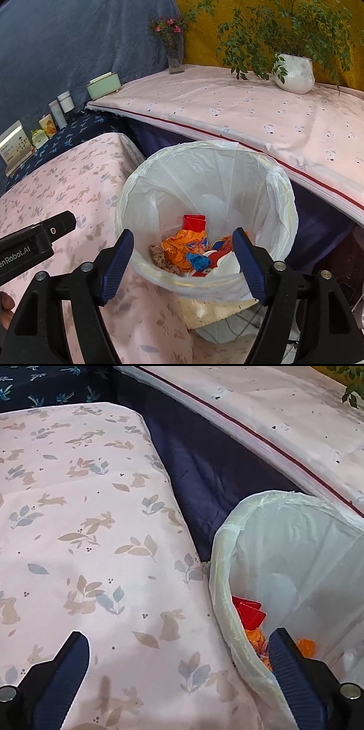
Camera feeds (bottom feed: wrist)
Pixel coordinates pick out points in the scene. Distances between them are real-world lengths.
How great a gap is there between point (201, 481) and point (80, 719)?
0.621 m

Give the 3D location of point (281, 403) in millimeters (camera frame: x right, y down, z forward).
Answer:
(175, -254, 456)

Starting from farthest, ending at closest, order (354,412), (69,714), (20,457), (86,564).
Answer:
1. (354,412)
2. (20,457)
3. (86,564)
4. (69,714)

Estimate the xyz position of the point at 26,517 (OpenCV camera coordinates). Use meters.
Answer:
(-0.145, -0.029, 0.247)

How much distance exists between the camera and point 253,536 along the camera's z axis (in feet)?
1.048

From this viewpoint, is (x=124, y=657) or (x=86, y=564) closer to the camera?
(x=124, y=657)

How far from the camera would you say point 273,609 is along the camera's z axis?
0.428m

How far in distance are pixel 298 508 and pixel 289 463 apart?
2.73 inches

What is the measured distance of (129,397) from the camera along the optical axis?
2.364 feet

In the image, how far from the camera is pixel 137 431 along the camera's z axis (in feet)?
1.225

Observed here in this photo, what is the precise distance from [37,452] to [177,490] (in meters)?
0.483

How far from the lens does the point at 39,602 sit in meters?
0.199

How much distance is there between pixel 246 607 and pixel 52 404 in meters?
0.638

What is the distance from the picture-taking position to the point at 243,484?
1.981ft

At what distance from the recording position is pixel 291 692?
8.8 centimetres

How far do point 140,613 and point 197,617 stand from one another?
0.042 metres

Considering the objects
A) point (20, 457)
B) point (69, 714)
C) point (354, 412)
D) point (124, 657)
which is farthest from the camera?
point (354, 412)

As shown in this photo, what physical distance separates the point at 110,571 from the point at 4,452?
22.4cm

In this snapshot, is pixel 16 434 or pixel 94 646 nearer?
pixel 94 646

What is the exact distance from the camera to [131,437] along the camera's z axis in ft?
1.155

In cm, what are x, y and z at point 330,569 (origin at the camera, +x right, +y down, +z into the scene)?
(19.7, 2.8, 35.6)

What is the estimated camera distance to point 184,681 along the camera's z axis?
7.13 inches

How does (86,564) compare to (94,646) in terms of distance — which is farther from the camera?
(86,564)
